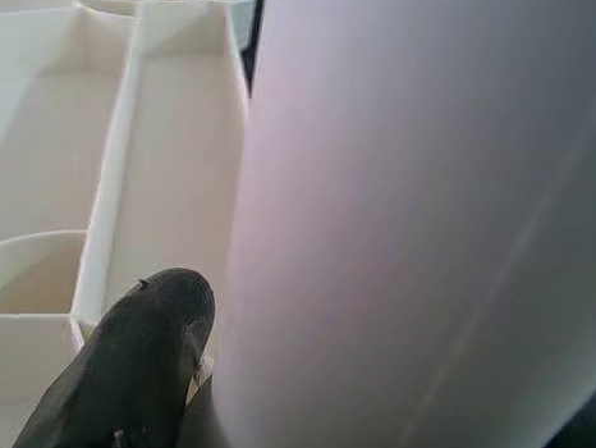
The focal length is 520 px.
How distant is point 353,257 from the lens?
0.048 metres

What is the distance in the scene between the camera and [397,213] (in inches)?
1.78

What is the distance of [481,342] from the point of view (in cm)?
5.2

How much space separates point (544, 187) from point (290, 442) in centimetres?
3.5

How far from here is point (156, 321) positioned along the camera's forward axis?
7.1 cm

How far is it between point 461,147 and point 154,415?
0.147 ft

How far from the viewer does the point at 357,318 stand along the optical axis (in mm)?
51

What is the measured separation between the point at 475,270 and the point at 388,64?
0.020m

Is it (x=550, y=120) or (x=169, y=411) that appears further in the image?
(x=169, y=411)

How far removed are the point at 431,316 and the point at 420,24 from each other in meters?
0.026

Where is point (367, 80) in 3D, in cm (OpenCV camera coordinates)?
(0.6, -1.2, 4.2)

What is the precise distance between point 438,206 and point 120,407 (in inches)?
1.62

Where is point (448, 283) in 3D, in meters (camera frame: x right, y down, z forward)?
(0.014, 0.005, 0.048)

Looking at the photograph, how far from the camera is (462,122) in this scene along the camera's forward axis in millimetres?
41

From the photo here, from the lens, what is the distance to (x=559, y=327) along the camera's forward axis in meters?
0.052

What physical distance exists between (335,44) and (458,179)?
0.015 meters

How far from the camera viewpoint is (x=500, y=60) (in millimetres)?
39

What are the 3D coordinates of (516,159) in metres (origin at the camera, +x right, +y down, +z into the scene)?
(0.017, -0.005, 0.042)

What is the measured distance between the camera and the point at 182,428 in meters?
0.064
